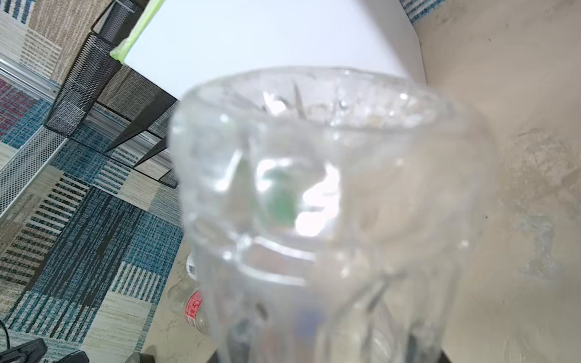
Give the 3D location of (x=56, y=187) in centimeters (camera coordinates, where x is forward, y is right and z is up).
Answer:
(77.6, -55.4, -1.4)

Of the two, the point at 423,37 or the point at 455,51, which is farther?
the point at 423,37

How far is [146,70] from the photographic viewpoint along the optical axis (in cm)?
39.6

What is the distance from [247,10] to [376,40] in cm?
14.0

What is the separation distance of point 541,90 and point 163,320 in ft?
2.60

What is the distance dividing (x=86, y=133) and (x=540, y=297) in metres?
1.00

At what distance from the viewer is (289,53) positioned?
0.34 meters

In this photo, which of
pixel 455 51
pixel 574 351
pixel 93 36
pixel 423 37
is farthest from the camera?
pixel 93 36

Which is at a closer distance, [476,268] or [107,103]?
[476,268]

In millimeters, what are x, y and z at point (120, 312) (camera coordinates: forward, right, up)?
(776, -409, -299)

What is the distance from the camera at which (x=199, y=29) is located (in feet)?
1.10

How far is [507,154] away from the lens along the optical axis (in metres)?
0.28

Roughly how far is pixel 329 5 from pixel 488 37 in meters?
0.25

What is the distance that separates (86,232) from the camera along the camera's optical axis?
0.79 metres

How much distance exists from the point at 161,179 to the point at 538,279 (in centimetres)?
82.2

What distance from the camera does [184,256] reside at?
79.0 centimetres

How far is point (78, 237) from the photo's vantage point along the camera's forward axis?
2.534 ft

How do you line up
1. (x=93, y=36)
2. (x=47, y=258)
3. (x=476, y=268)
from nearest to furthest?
(x=476, y=268), (x=93, y=36), (x=47, y=258)

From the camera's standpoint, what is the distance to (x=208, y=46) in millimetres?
350

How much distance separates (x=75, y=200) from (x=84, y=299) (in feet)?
0.73

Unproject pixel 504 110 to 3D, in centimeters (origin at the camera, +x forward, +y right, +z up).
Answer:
(30.6, 24.5, 7.6)

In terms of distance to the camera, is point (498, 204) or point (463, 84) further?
point (463, 84)

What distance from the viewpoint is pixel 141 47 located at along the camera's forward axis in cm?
36.9
